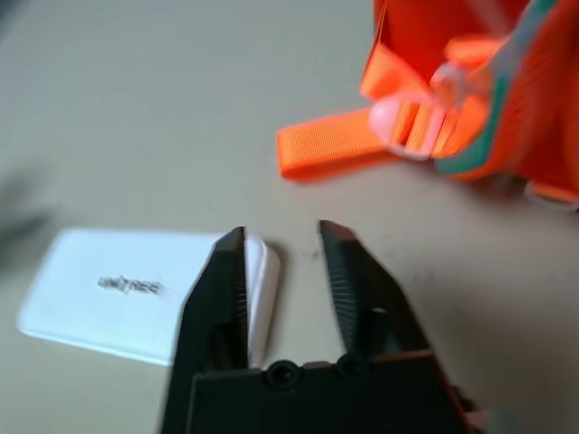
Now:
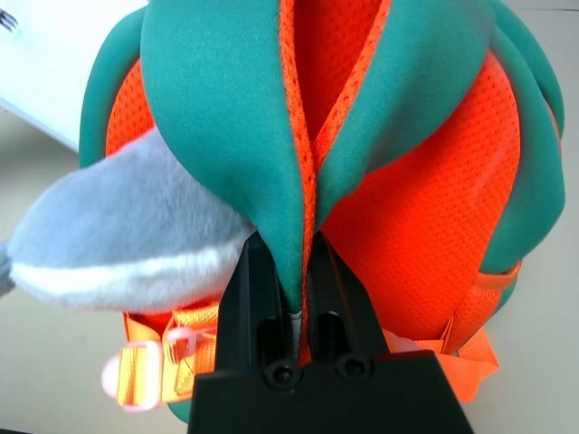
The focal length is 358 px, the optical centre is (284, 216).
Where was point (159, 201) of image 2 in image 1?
out of view
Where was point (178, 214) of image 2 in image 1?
out of view
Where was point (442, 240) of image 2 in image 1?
out of view
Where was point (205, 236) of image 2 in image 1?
out of view
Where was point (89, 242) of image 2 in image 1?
out of view
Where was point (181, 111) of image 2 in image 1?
out of view
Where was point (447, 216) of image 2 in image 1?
out of view
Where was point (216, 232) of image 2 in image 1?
out of view
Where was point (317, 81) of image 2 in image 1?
out of view
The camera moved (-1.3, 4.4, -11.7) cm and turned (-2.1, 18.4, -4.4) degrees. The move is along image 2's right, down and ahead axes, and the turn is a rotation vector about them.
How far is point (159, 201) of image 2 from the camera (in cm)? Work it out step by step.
In image 1: out of view, so can't triangulate
Depth by eye: about 12.2 cm
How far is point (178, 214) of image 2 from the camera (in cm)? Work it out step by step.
In image 1: out of view, so can't triangulate
Depth by eye: about 12.2 cm
